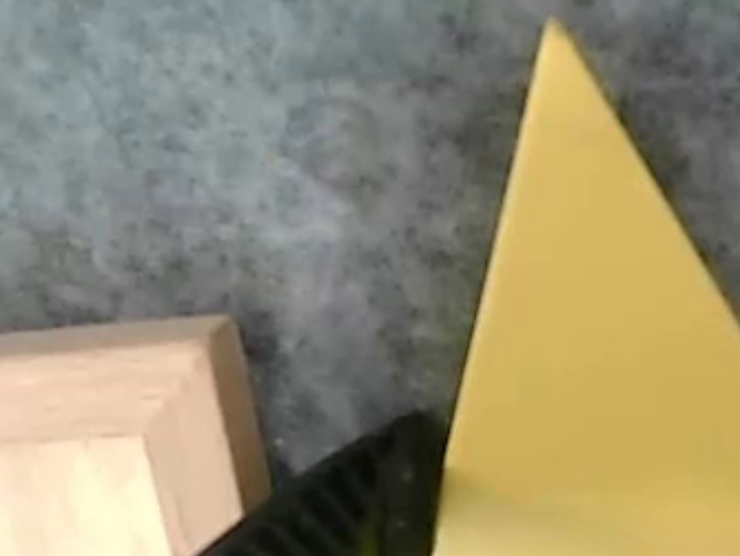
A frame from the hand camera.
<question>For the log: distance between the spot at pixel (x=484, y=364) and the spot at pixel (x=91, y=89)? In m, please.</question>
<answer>0.052</answer>
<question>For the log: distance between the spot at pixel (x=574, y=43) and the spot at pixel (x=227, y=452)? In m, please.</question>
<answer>0.058</answer>
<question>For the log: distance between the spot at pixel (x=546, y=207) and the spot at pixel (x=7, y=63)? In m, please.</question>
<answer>0.060</answer>
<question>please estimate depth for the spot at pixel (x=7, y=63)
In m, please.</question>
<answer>0.115</answer>
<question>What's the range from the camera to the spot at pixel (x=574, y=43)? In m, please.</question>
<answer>0.101</answer>
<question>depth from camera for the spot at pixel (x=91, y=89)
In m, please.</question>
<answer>0.114</answer>
